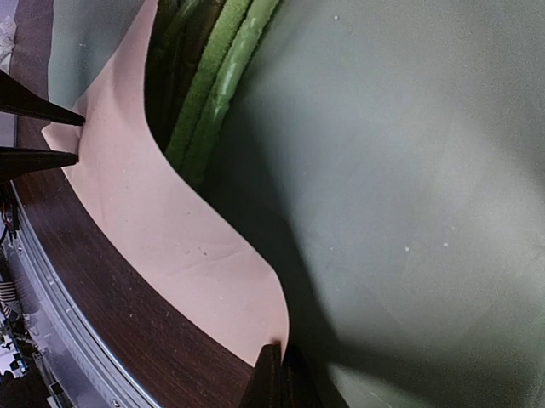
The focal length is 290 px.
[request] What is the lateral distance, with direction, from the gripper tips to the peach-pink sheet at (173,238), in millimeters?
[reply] 43 millimeters left
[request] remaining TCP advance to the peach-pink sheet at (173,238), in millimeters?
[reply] 32 millimeters
